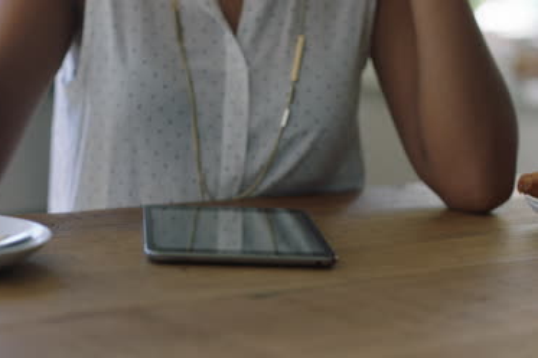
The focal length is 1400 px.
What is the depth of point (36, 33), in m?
1.63
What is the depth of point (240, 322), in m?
1.04
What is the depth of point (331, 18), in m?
1.77
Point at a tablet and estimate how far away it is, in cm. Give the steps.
Pixel: (234, 236)
Opposite edges: (144, 230), (329, 246)
Apparent span = sqrt((329 - 144)^2 + (246 - 230)^2) = 186 px
True span: about 16.4 cm
Distance = focal length * true span / apparent span = 1400 * 16.4 / 186 = 123.4 cm
